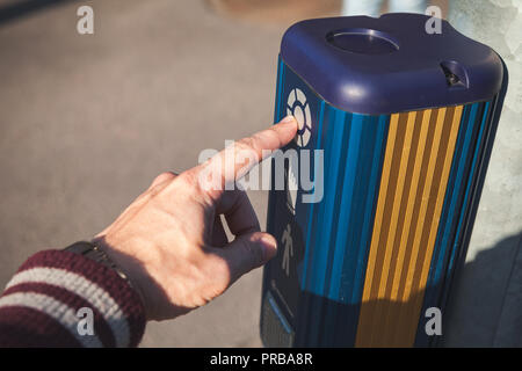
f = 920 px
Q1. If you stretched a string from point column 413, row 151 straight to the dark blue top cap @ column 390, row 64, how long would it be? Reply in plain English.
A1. Taking depth into account, point column 413, row 151 and the dark blue top cap @ column 390, row 64 are 6.2 centimetres apart.

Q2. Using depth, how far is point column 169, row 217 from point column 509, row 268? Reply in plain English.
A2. Going straight from point column 169, row 217 to point column 509, row 268 covers 26.3 centimetres.

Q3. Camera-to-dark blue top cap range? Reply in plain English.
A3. By my estimate, the dark blue top cap is 61.8 centimetres from the camera.

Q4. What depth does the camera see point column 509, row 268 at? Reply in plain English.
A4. By my estimate, point column 509, row 268 is 69.9 centimetres from the camera.

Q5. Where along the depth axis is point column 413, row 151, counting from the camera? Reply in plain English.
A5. Seen from the camera, point column 413, row 151 lies at a depth of 63.2 centimetres.

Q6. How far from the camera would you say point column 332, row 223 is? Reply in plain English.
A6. In this image, the depth of point column 332, row 223 is roughly 66.1 centimetres.

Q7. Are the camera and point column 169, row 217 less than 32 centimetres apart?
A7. no

